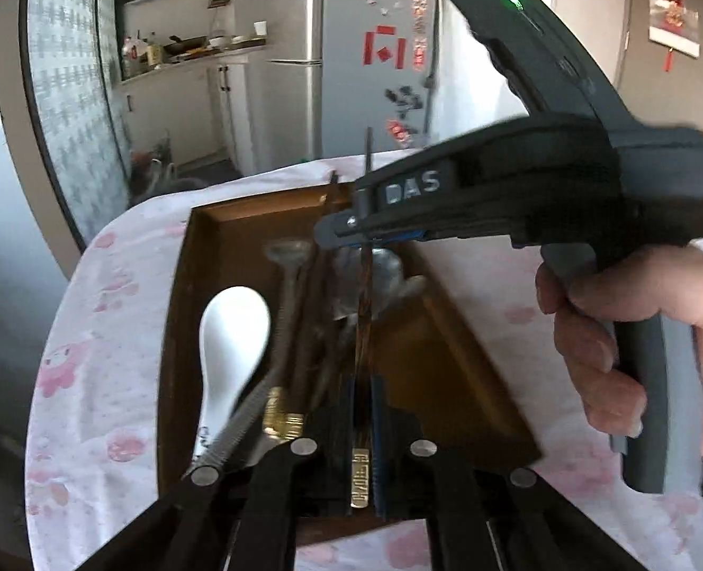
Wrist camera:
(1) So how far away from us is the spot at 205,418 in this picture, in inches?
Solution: 5.4
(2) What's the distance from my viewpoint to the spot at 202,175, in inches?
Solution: 68.0
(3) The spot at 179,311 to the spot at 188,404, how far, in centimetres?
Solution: 6.2
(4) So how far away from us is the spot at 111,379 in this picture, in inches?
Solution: 6.7
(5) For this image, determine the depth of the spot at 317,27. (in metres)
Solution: 0.601
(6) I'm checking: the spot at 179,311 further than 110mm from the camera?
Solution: Yes
